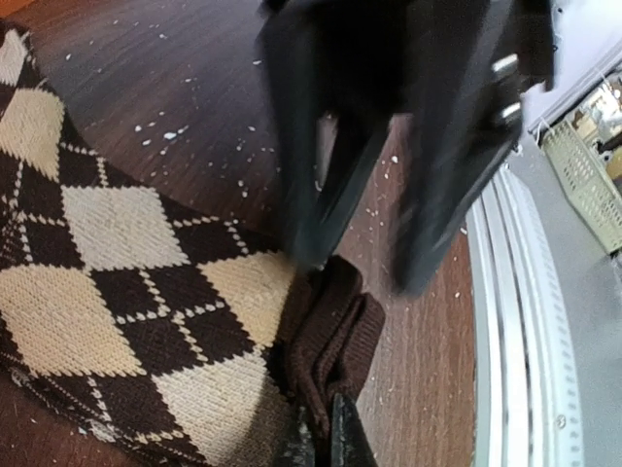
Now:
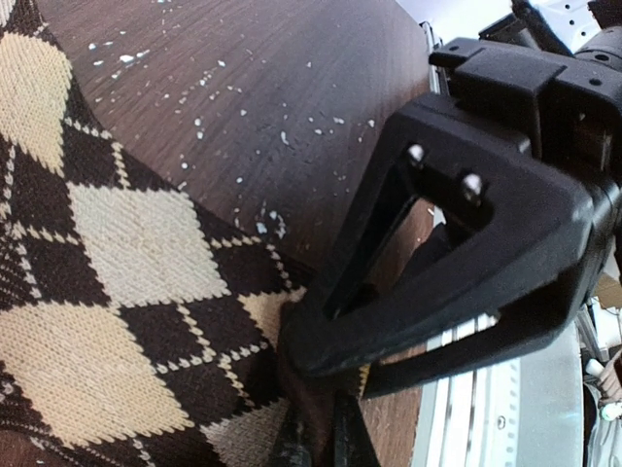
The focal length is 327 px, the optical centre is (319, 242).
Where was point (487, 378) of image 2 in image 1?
[541, 379]
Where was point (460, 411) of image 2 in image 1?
[516, 412]
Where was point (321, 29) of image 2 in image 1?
hidden
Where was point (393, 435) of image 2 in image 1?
[449, 437]
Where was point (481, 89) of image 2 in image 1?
moved
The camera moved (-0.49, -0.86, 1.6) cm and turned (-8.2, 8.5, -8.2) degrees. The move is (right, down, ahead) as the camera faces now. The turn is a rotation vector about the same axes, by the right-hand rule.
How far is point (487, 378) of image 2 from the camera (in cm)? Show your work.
Same point in image 1: (541, 379)
Lens distortion: too large to triangulate
Depth by eye ≈ 18.6 cm
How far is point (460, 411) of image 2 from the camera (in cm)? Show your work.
Same point in image 1: (516, 412)
Lens distortion: too large to triangulate
Depth by eye ≈ 15.8 cm
